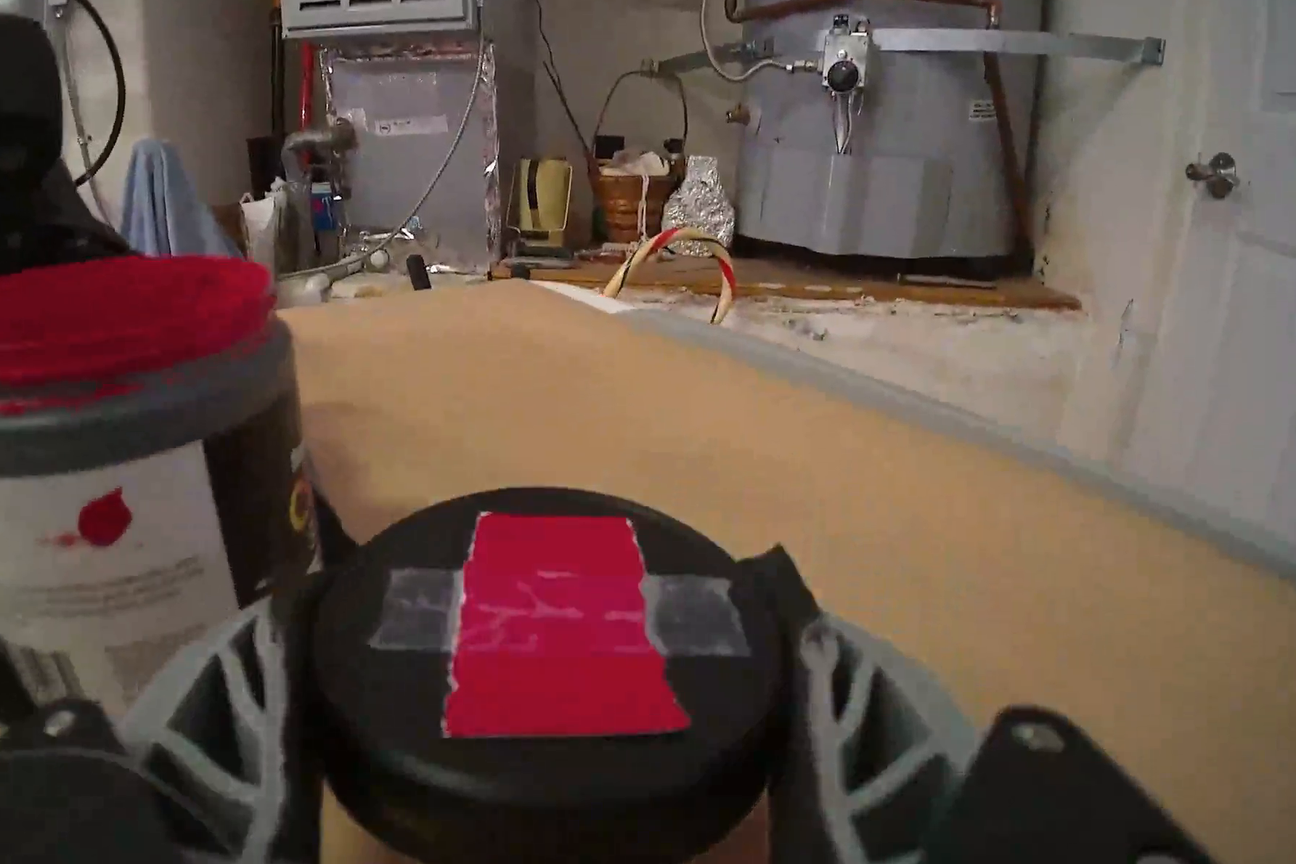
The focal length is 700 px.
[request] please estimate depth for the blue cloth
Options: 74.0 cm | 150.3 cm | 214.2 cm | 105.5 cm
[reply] 105.5 cm
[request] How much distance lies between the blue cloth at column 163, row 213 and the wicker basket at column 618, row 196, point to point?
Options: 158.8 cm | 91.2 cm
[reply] 91.2 cm
